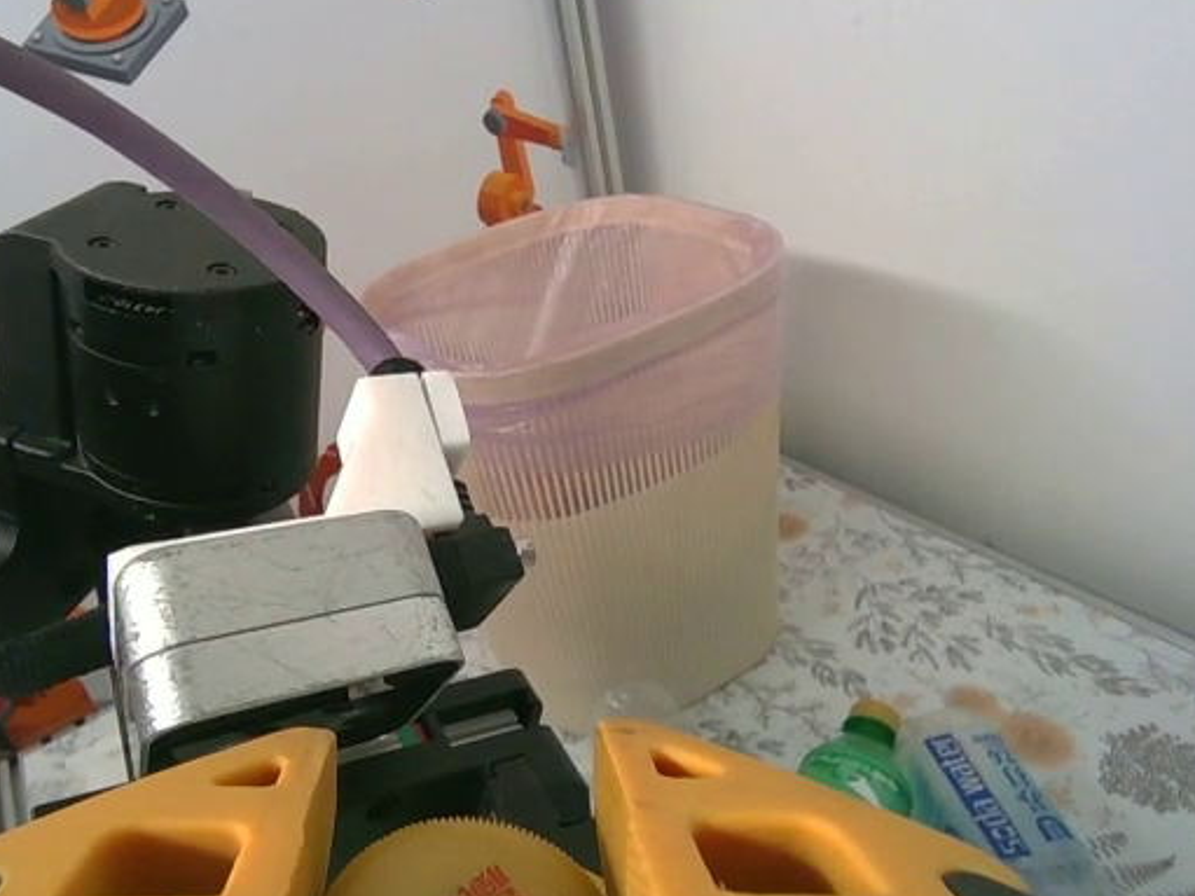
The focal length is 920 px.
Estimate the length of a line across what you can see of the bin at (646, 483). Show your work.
Real size: about 36.9 cm
Edge pixels: (551, 212), (723, 684)
Size in the image = sqrt((723 - 551)^2 + (684 - 212)^2) = 502 px
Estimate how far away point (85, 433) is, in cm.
20.4
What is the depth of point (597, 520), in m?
0.538
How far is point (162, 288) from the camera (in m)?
0.182
